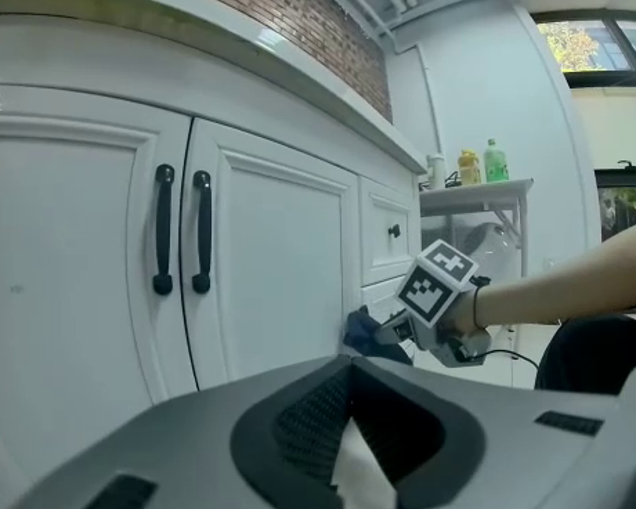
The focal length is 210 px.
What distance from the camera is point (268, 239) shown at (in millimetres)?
272

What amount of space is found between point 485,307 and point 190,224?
13.03 inches

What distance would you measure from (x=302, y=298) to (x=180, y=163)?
0.751 feet

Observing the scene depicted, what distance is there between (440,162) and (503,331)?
3.465ft

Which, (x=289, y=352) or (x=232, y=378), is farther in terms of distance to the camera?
(x=289, y=352)

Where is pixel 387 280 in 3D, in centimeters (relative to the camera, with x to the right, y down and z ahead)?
(16.7, 6.3, 48.1)

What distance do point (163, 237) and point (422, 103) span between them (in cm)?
206.5

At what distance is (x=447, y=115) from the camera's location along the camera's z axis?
1289 millimetres

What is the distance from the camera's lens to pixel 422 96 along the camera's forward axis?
140.8cm

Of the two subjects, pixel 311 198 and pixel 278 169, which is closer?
pixel 278 169

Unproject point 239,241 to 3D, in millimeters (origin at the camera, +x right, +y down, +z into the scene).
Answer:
(-92, -15, 244)

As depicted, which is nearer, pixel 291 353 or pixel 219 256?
pixel 219 256

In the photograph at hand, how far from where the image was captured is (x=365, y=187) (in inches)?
16.21

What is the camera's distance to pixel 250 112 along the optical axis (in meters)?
0.24

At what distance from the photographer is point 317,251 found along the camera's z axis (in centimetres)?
32.8

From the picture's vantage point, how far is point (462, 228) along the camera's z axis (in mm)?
1233

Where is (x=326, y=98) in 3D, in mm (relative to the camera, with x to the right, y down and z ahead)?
(8, -261, 303)

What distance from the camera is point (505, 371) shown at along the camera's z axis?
581 mm

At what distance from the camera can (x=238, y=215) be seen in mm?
243

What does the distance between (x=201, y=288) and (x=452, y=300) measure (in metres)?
0.26

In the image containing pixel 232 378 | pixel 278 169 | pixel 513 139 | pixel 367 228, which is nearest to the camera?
pixel 232 378

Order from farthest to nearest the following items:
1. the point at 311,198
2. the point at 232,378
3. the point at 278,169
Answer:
the point at 311,198 > the point at 278,169 > the point at 232,378

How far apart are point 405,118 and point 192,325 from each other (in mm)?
2041
